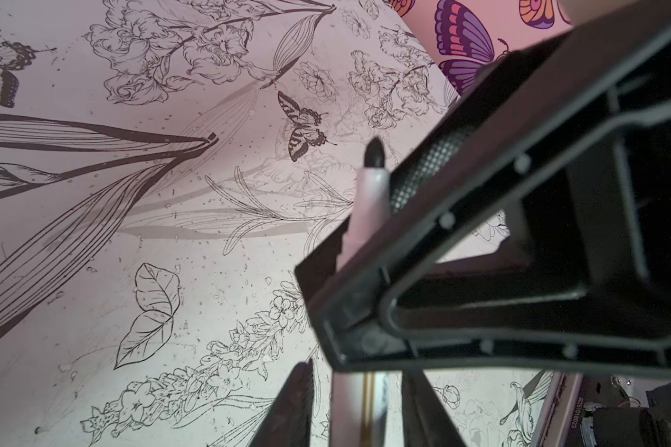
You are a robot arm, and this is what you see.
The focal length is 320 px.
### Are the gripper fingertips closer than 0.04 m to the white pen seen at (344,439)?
yep

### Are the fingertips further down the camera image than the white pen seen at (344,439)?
nope

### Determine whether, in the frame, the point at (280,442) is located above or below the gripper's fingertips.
below

